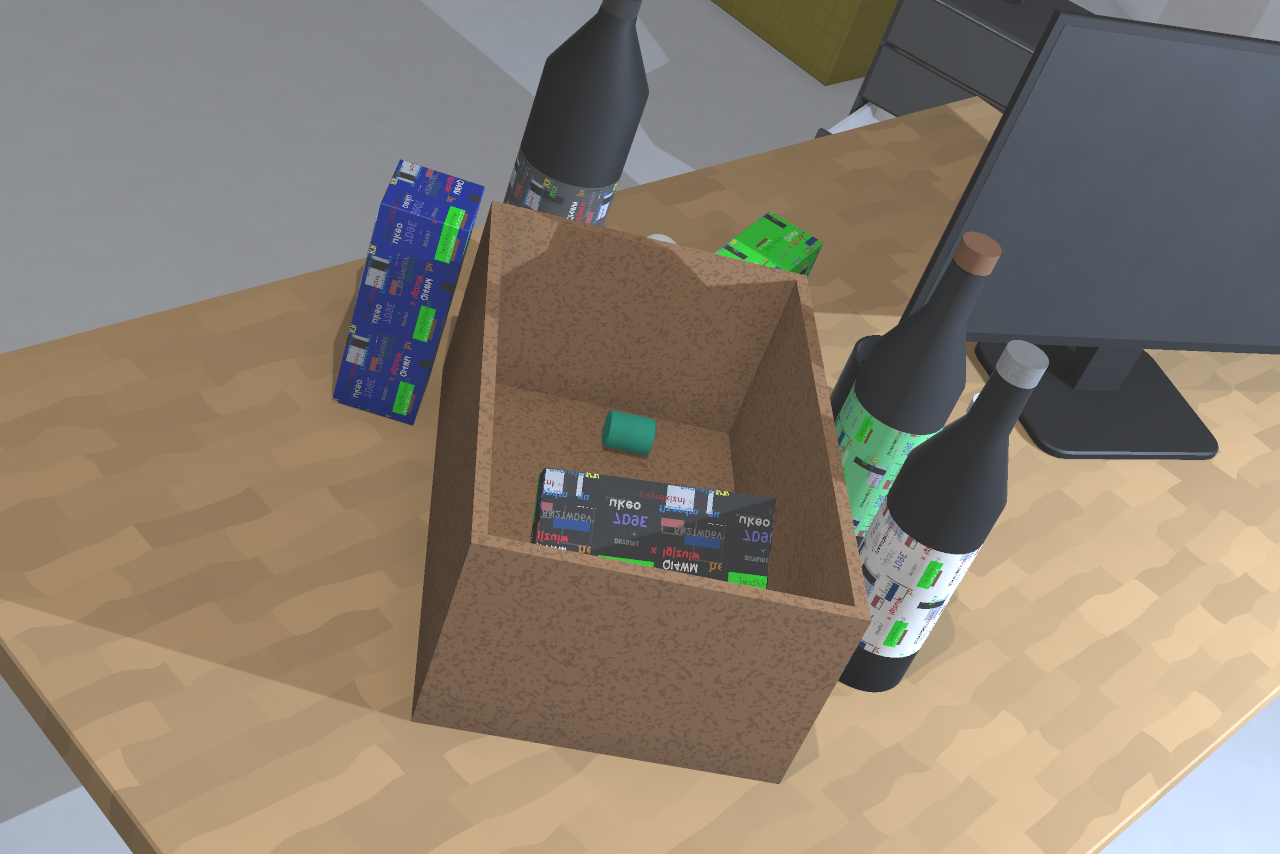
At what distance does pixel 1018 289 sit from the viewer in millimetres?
1525

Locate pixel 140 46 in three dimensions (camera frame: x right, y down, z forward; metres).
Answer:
(-0.875, -0.667, 2.975)

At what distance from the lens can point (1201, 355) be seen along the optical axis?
1816 mm

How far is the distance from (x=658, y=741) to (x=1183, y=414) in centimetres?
79.5

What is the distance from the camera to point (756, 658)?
3.591ft

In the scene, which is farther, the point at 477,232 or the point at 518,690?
the point at 477,232

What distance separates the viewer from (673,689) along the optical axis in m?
1.111

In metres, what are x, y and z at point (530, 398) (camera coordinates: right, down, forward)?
(-0.091, -0.024, 1.413)

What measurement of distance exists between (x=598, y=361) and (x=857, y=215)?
1.724ft

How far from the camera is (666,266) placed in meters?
1.344

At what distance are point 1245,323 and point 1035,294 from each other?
0.266 metres

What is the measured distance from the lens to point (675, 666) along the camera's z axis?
1097 mm

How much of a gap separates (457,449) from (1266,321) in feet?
2.934

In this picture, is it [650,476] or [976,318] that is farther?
[976,318]

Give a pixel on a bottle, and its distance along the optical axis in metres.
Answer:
(910, 382), 1.254 metres

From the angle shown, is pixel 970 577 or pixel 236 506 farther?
pixel 970 577

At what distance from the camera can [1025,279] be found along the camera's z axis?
4.984 feet

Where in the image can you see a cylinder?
[628,432]

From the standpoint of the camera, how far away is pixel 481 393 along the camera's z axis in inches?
44.46
